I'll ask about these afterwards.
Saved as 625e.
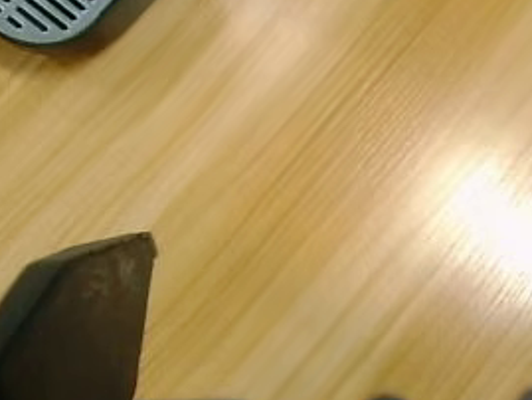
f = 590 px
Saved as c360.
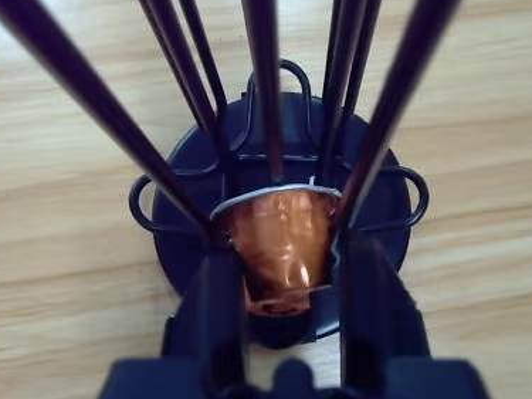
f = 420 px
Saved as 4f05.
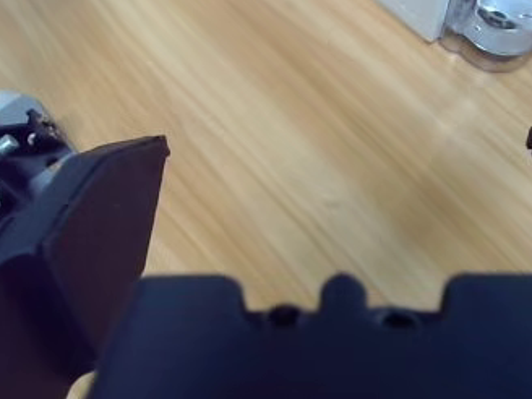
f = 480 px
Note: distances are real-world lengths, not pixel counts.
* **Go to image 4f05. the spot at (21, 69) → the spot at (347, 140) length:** 0.282 m
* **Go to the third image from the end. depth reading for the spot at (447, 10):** 0.314 m
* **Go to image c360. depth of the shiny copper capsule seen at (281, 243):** 0.104 m
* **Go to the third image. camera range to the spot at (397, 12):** 0.382 m
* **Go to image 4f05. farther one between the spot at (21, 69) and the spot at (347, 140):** The spot at (21, 69)
